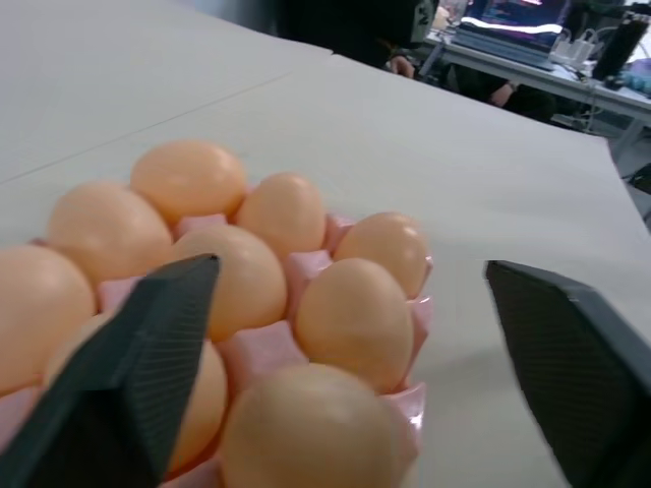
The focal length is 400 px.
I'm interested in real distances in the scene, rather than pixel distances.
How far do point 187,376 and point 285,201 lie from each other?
4.17 inches

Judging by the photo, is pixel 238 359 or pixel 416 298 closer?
pixel 238 359

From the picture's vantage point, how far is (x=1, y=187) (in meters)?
0.213

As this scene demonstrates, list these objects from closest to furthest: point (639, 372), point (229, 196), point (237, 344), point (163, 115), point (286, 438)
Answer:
point (639, 372) < point (286, 438) < point (237, 344) < point (229, 196) < point (163, 115)

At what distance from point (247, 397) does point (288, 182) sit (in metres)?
0.106

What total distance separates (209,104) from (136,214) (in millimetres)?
256

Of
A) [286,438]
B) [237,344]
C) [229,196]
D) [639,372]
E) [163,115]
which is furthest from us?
[163,115]

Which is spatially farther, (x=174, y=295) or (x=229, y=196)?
(x=229, y=196)

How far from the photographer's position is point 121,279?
14.2cm

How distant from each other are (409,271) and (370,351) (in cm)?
4.7

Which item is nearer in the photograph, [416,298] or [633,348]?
[633,348]

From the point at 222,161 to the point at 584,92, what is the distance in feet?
4.101

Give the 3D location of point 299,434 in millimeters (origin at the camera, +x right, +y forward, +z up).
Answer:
(-6, 90, -43)

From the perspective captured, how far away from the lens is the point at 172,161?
0.176 metres

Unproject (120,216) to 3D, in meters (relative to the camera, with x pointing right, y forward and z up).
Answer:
(-0.075, 0.147, 0.011)

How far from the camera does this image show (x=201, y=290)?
8.9 centimetres

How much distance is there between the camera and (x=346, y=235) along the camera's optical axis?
0.586ft

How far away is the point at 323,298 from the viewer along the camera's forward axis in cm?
13.9

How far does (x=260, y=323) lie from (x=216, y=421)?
0.037 meters

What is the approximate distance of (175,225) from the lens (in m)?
0.174

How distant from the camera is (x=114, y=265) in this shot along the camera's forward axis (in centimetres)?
14.1

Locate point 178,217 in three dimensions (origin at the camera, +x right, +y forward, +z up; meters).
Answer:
(-0.064, 0.175, 0.013)

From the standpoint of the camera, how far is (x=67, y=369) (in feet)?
0.193
